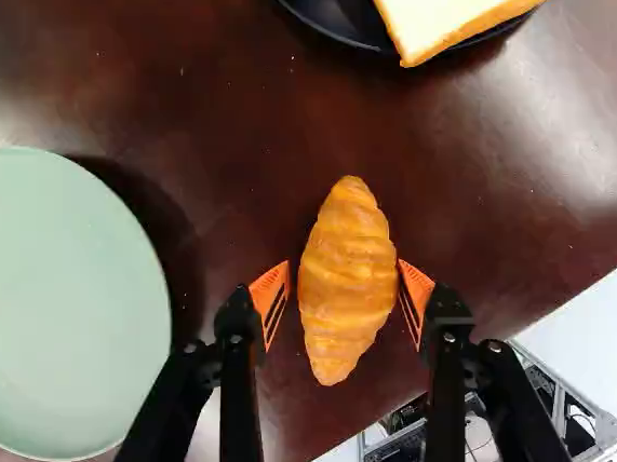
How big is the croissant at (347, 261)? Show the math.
Actual size ≈ 13.2 cm
Endpoints: (347, 176), (347, 374)
Apparent size = 374 - 176 = 198 px
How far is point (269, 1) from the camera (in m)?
0.189
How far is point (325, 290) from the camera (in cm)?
15.5
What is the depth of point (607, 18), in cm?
18.1
